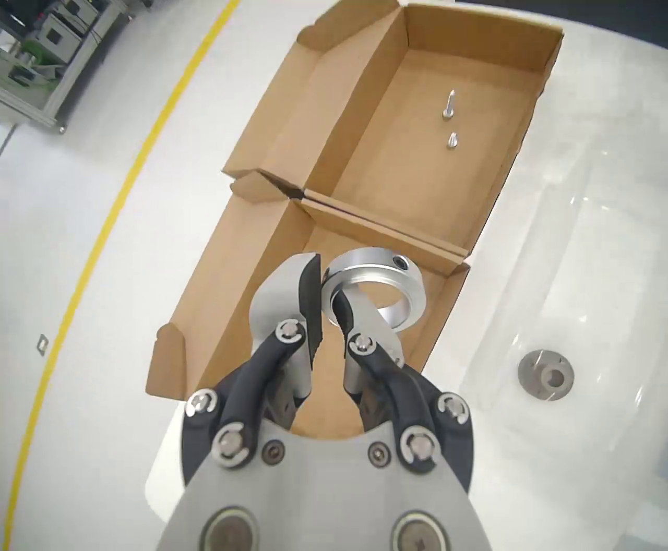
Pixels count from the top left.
farther target (the point at [370, 90], the point at [397, 504]) ... the point at [370, 90]
direct distance the point at [211, 81]–the point at [491, 204] ... 189.7 centimeters
the point at [344, 195] vs the point at [211, 81] nearer ... the point at [344, 195]
